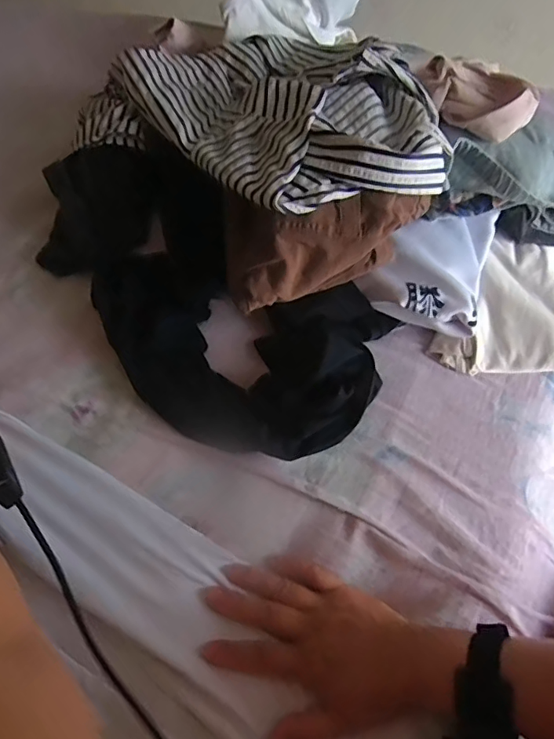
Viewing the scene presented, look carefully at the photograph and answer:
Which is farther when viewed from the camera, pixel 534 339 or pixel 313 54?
pixel 313 54

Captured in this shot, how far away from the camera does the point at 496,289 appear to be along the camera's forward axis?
1.838 ft

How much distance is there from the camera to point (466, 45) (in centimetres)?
163.1

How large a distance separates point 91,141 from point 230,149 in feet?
0.726

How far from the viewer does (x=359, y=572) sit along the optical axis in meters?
0.447

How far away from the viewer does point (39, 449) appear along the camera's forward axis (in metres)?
0.485

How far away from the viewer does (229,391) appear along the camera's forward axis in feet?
1.622

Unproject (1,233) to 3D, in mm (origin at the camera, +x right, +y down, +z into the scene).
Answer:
(-357, -176, 655)

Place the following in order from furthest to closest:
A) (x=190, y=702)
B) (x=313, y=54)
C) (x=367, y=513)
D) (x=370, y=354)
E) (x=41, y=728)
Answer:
(x=313, y=54) → (x=370, y=354) → (x=367, y=513) → (x=190, y=702) → (x=41, y=728)

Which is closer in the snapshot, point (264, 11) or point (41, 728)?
point (41, 728)

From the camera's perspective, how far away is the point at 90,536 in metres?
0.447

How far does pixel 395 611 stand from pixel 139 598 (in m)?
0.217

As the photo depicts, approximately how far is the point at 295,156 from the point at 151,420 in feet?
0.955

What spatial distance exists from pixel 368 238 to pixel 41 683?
0.402 metres

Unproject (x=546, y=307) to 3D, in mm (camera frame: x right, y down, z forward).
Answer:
(293, -67, 551)

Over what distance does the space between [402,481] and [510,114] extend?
0.387m

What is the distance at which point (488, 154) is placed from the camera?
0.523 m

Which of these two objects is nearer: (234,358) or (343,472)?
(343,472)

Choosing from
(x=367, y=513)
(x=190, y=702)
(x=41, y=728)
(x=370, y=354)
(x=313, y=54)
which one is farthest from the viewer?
(x=313, y=54)

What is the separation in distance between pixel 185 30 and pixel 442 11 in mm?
1170

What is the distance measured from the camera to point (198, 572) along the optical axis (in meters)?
0.438

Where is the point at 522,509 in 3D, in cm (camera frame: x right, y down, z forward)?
(22.3, 12.7, 46.0)

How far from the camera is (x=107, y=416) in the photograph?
51.4 centimetres
